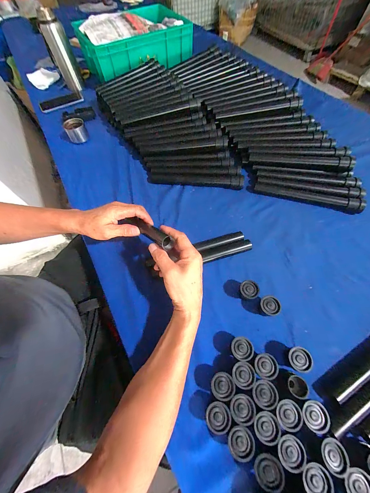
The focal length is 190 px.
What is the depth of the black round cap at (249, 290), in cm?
36.8
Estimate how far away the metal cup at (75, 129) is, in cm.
61.8
